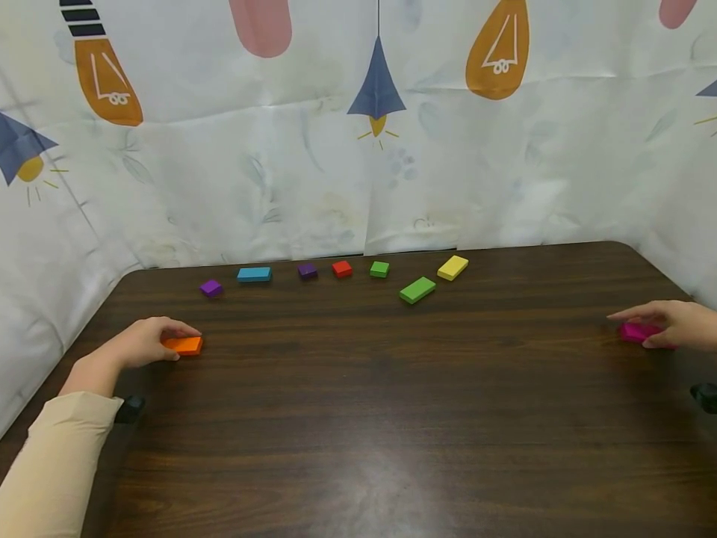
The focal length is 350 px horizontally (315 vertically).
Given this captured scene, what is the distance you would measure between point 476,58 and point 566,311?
1.440 feet

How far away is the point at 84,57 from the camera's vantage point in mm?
435

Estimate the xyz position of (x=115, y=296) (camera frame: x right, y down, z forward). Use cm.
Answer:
(-46.1, 5.9, 62.7)

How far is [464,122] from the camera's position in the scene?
56.3cm

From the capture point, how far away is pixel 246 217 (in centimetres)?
63.5

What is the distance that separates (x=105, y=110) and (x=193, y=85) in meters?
0.147

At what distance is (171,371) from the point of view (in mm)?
501

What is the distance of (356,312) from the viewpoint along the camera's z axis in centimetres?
59.8

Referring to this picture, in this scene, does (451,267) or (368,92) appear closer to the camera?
(368,92)

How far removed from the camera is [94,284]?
59.3cm

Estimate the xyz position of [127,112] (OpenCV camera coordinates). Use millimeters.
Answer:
(-331, -250, 475)

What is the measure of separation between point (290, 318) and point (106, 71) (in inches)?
18.49

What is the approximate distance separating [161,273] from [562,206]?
2.635 ft

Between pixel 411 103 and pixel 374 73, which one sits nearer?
pixel 374 73

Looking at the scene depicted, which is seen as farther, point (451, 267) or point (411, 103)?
point (451, 267)

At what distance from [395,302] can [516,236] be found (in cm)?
30.3

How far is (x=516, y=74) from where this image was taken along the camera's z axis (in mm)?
489

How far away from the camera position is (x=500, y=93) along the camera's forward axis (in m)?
0.490

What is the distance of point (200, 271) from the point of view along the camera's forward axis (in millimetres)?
702

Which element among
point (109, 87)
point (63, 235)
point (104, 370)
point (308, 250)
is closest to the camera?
point (104, 370)

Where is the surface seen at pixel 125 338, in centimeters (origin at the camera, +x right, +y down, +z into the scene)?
(-29.5, 9.8, 41.9)

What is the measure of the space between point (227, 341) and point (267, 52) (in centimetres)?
46.9

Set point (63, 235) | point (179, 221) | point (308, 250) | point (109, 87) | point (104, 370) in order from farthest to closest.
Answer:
1. point (308, 250)
2. point (179, 221)
3. point (63, 235)
4. point (109, 87)
5. point (104, 370)
